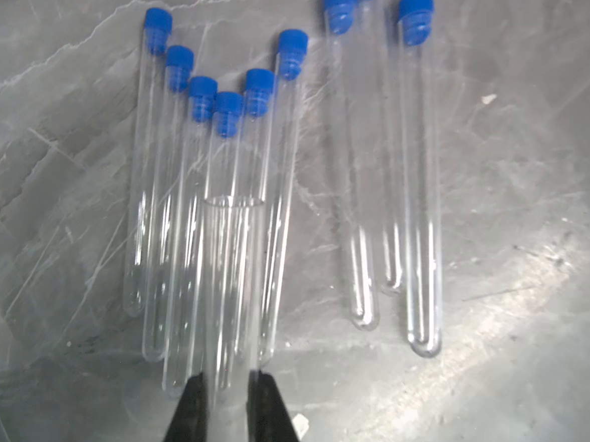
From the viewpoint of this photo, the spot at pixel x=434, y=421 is 17.2 cm away.
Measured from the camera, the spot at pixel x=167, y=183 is 18.1 cm away.
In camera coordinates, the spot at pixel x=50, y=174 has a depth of 18.4 cm.
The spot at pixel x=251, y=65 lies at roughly 18.0 cm from the camera.
